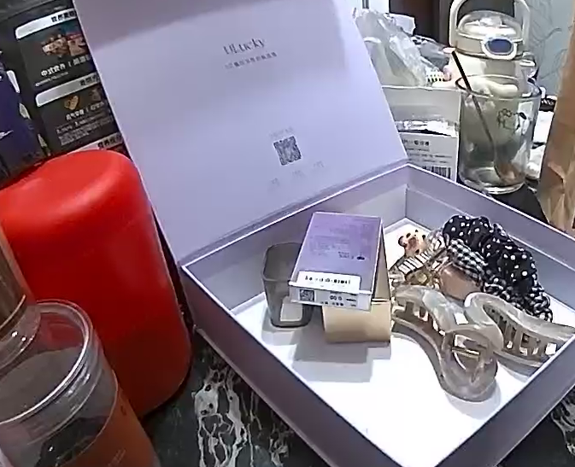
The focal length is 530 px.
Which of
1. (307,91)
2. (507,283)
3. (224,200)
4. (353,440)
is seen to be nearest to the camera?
(353,440)

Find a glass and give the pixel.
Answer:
[495, 141]

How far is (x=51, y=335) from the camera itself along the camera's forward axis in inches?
8.96

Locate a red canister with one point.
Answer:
[94,260]

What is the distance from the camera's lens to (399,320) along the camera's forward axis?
1.142ft

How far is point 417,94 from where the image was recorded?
18.98 inches

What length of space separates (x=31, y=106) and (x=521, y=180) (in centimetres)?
45.7

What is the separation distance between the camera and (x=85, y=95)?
0.35m

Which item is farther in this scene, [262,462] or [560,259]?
[560,259]

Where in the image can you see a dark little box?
(284, 290)

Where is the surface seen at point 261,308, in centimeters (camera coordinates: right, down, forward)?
(-2.0, 5.6, 39.0)

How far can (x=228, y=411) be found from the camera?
0.32 metres

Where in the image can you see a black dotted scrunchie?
(491, 260)

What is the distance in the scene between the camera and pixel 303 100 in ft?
1.34

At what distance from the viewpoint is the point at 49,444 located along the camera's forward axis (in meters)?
0.20

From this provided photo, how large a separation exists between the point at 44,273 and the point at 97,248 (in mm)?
31

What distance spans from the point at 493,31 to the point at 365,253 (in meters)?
0.36

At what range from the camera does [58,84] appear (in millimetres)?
341

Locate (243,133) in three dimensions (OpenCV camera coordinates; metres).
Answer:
(-0.033, -0.074, 0.383)

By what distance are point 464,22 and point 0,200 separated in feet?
1.68

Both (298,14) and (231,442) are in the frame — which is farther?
(298,14)

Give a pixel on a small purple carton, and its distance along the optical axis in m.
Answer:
[337, 260], 0.335 m
